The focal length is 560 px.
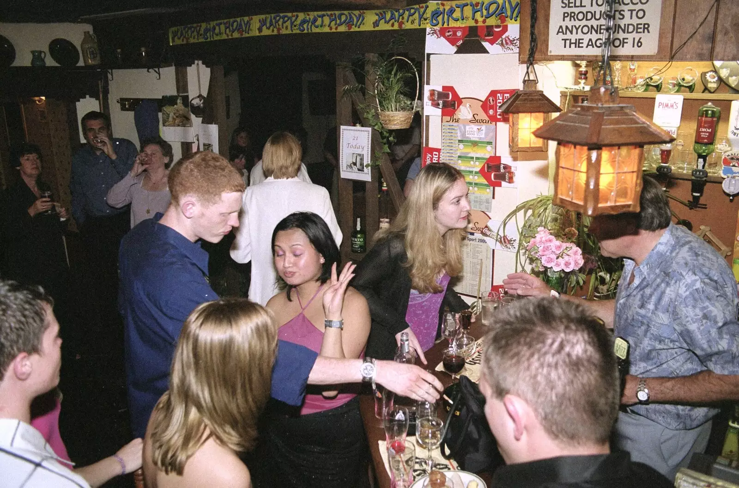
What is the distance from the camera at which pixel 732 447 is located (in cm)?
335

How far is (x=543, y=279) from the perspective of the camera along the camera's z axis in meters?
3.37

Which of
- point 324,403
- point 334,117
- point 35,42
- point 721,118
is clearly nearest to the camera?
point 324,403

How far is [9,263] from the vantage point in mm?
4969

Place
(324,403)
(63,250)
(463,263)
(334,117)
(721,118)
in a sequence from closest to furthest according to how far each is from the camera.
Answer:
(324,403), (721,118), (463,263), (63,250), (334,117)

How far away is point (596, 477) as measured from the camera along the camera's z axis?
52.3 inches

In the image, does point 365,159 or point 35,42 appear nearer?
point 365,159

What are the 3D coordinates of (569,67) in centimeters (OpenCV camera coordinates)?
(143, -126, 397)

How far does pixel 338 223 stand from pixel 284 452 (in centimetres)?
309

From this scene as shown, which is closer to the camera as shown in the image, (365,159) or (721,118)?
(721,118)

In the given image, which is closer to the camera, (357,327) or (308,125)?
(357,327)

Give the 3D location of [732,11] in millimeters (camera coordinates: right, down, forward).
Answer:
(1859, -1190, 2846)

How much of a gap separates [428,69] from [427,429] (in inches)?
122

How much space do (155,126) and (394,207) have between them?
360 cm

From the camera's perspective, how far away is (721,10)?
288 centimetres

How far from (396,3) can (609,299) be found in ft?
8.51

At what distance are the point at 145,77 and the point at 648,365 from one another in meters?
6.55

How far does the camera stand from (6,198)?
489 cm

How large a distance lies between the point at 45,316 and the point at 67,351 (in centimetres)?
406

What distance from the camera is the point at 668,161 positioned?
3.80 m

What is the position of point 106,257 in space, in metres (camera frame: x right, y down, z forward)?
(-2.96, 0.15, 6.26)

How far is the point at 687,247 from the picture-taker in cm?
239

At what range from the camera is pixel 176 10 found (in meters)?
5.91
